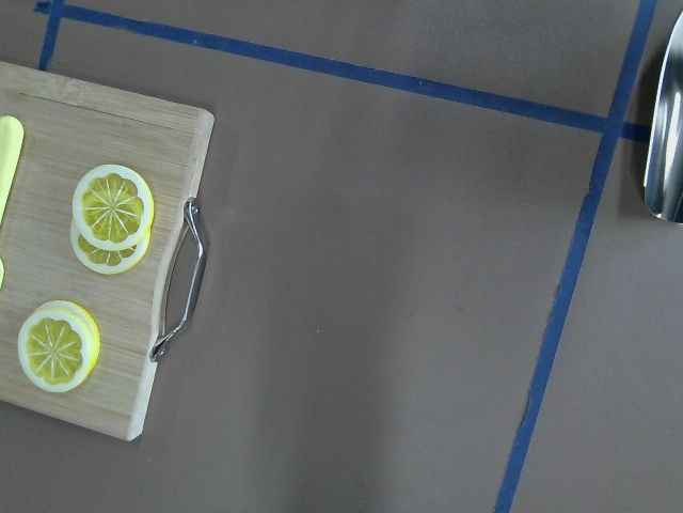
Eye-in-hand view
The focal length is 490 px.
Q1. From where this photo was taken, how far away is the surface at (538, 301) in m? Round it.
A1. 0.33

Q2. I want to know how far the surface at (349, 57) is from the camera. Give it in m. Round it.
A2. 0.34

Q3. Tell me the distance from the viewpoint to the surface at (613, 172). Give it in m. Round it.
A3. 0.32

